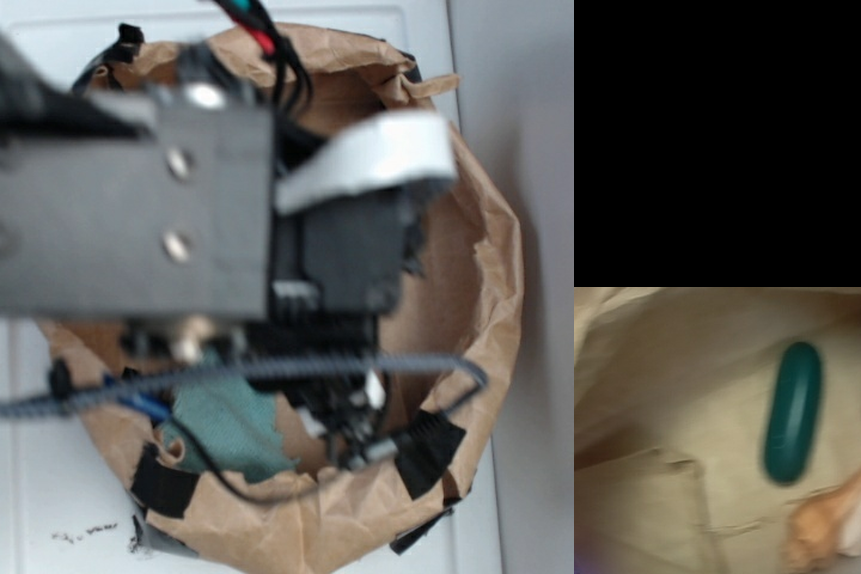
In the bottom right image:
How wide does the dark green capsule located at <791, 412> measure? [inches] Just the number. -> 1.0
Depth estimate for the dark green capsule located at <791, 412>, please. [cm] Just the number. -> 19.3
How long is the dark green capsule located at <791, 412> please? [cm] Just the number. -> 7.4
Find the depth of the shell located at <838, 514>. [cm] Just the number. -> 18.2
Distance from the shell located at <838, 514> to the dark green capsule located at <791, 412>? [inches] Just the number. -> 2.1
